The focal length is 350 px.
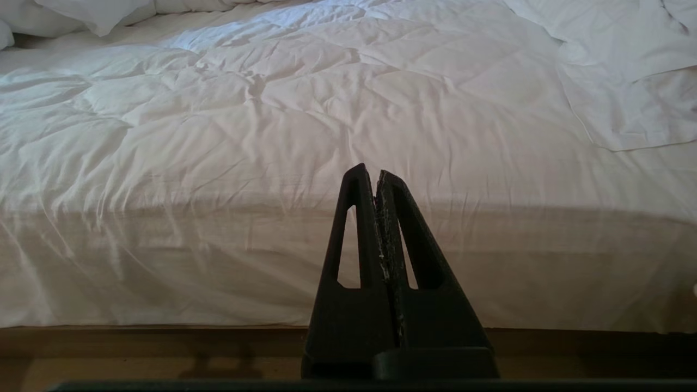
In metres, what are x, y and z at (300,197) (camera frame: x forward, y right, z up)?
(0.397, -0.055, 0.001)

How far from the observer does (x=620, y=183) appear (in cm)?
38.4

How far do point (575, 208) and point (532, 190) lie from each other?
0.05 m

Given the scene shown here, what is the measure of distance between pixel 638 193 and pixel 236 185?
1.459 ft

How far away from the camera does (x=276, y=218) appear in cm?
40.5

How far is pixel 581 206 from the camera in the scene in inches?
14.87

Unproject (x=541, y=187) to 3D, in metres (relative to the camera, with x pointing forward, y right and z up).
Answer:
(0.382, 0.209, 0.012)

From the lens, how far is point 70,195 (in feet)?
1.38

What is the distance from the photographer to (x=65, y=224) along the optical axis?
42.4cm

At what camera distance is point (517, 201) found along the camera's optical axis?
0.38 metres

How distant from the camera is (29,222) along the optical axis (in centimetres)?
42.6

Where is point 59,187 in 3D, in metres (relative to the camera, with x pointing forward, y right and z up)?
(0.424, -0.351, 0.013)

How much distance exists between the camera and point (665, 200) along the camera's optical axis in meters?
0.38

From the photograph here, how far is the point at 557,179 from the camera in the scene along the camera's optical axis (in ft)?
1.26

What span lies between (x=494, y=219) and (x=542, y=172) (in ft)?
0.25
